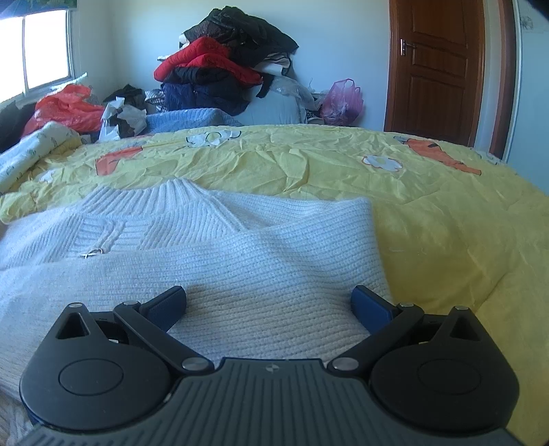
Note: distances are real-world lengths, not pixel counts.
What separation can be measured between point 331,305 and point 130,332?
0.095 m

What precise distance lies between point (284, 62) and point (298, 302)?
193.7cm

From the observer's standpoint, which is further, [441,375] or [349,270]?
[349,270]

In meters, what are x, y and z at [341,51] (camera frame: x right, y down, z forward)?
(0.578, -1.394, 1.605)

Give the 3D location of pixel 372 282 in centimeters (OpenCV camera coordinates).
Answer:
(6.0, 3.2, 13.8)

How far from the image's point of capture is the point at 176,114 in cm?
65.0

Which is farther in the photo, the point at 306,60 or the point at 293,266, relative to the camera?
the point at 306,60

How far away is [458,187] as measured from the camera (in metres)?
0.262

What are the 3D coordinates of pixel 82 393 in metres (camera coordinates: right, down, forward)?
(-0.041, 0.036, 0.035)

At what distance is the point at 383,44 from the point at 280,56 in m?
0.854

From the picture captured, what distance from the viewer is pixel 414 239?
19.0 centimetres

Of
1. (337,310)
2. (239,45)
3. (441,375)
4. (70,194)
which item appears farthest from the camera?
(239,45)

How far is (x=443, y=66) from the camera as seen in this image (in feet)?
4.560

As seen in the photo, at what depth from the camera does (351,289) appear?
136 millimetres

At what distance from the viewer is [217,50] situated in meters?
1.235

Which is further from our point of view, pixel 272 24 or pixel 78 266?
pixel 272 24

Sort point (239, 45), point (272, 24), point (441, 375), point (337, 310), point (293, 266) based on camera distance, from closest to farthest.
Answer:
1. point (441, 375)
2. point (337, 310)
3. point (293, 266)
4. point (239, 45)
5. point (272, 24)

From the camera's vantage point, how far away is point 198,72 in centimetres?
120.7

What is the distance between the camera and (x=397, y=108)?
5.630 feet

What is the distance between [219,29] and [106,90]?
153.2 centimetres

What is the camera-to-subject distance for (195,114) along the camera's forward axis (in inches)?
25.16

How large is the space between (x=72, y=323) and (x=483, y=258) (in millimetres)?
273

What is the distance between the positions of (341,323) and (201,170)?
26.6 cm
